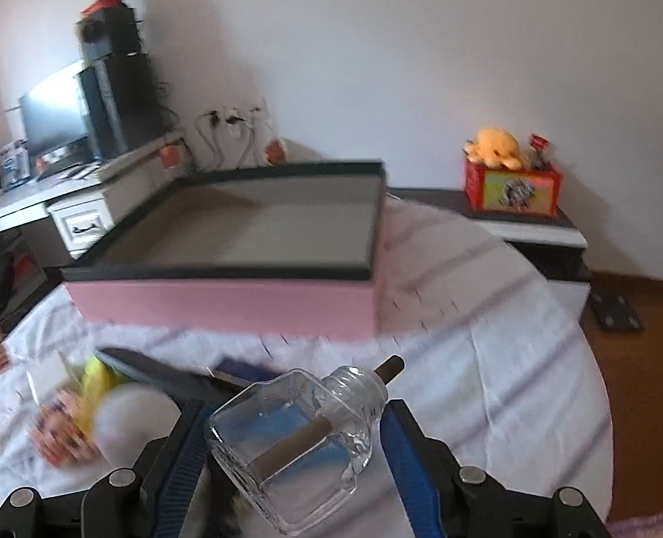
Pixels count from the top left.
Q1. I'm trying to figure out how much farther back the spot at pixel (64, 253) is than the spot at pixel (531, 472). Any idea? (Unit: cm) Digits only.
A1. 165.2

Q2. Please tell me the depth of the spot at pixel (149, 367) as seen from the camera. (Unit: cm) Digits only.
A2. 20.2

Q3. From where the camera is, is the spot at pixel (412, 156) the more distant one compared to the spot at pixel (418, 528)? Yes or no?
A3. Yes.

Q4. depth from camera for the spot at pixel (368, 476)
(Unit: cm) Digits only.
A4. 15.4

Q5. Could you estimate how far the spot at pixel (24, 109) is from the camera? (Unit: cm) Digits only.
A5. 111.9

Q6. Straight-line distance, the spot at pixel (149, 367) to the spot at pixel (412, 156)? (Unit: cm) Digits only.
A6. 123.2

